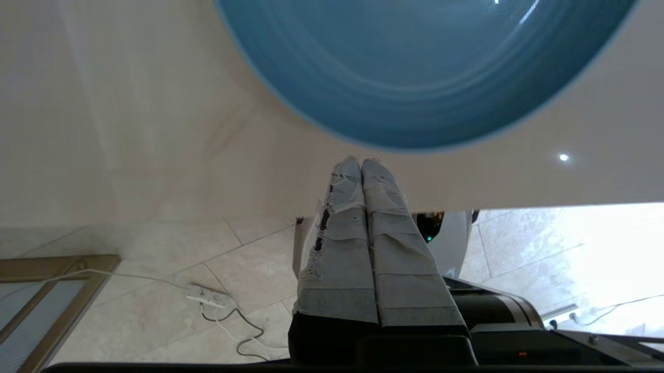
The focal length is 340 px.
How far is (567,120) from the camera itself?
20.8cm

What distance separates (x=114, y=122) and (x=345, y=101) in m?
0.127

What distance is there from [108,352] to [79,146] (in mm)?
1763

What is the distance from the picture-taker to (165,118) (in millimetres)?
186

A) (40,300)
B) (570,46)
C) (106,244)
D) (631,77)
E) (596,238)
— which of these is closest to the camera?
(570,46)

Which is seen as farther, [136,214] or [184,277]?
[184,277]

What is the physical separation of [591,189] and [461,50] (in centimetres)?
14.8

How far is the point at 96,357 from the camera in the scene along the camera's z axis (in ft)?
4.968

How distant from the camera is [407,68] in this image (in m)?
0.178

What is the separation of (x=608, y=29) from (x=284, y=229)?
1185 millimetres

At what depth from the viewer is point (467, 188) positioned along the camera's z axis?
0.225 metres

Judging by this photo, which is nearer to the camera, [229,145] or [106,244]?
[229,145]

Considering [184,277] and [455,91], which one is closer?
[455,91]

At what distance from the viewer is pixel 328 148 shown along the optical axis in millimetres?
202

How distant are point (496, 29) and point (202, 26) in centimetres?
14.9

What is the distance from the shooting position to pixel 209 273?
4.439 ft

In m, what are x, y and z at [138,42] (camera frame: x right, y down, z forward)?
(-0.097, -0.074, 0.166)

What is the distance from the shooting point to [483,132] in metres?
0.175

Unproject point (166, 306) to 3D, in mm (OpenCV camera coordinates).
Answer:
(-706, 490, 1417)

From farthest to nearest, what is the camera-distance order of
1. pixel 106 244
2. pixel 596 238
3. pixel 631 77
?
1. pixel 596 238
2. pixel 106 244
3. pixel 631 77

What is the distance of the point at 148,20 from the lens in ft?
0.531

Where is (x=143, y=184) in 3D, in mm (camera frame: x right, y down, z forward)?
(-115, -4, 204)

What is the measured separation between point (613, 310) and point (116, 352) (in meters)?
2.519
